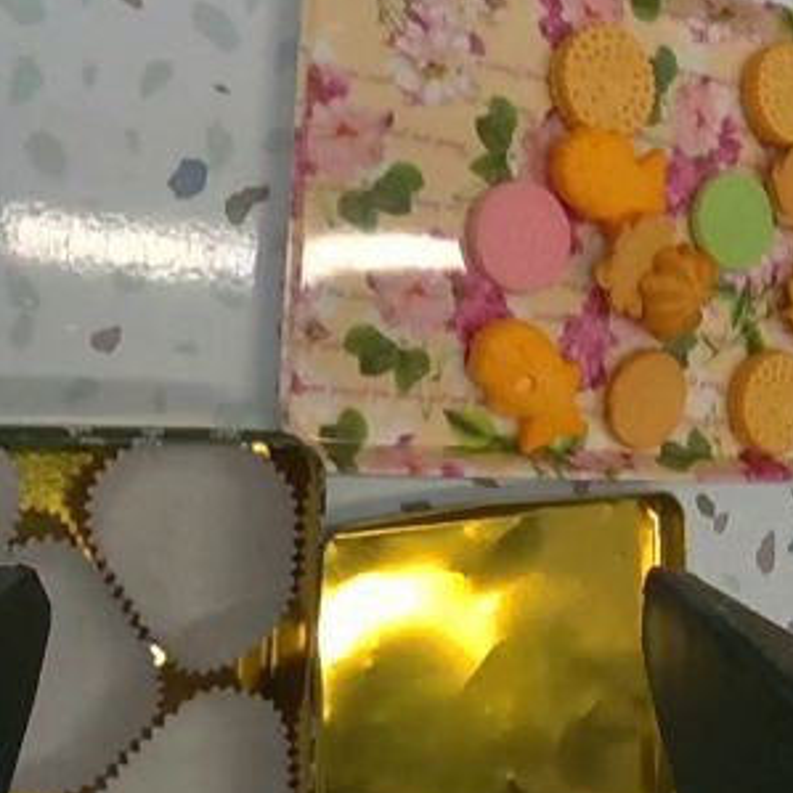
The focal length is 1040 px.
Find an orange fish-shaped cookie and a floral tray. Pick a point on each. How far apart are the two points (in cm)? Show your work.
Orange fish-shaped cookie: pixel (529, 383), depth: about 40.9 cm
Floral tray: pixel (436, 11), depth: about 40.0 cm
Gap in the image plane: about 14.8 cm
Depth gap = 40.9 - 40.0 = 0.9 cm
Straight-line distance = sqrt(gap in the image plane^2 + depth gap^2) = sqrt(14.8^2 + 0.9^2) = 14.8 cm
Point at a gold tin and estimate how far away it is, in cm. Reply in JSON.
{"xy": [494, 789], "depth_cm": 43.0}
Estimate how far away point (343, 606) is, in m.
0.396
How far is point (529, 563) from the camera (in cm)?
43.2
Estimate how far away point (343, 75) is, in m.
0.385
